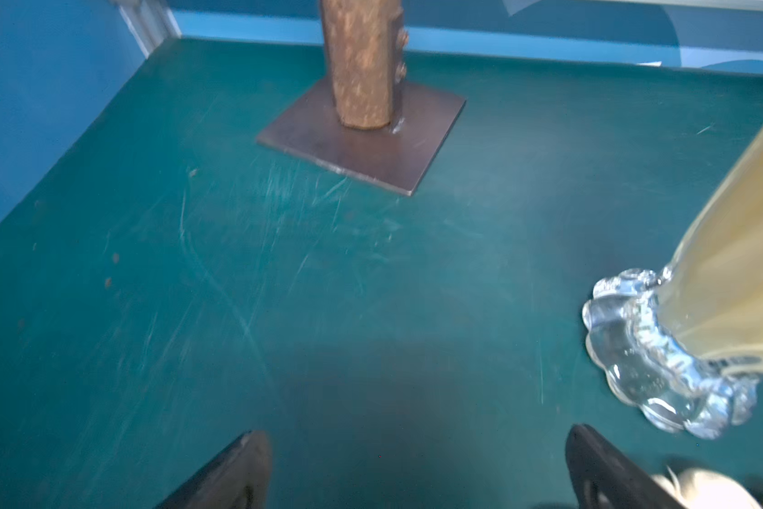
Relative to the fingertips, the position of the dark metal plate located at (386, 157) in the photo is higher.
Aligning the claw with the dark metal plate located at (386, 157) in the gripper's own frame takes 0.027 m to the left and 0.042 m up.
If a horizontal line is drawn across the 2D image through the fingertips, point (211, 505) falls below it.
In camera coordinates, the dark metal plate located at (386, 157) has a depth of 0.246 m.
